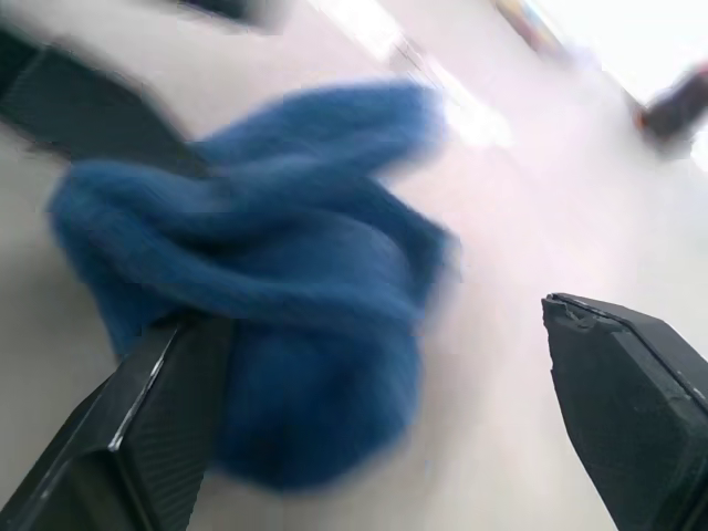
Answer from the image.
Any idea how far the surface at (159, 266) is from the sock seen at (277, 278)? (Unit: cm) No need to be exact. ~2 centimeters.
What's the depth to the surface at (641, 398)? (Unit: cm) No need to be exact. ~7 centimeters.
Checking: how far is the sock seen at (277, 278) from my camera right now? (Unit: cm) No need to be exact. ~8 centimeters.
Could you work out the distance between the surface at (641, 398) and the surface at (299, 382)? (Unit: cm) No need to be exact. ~6 centimeters.
Measured from the camera, is the surface at (226, 280) farther than the surface at (637, 124)? Yes or no? No.
Depth reading at the surface at (159, 266)? (Unit: cm) No need to be exact. ~8 centimeters.
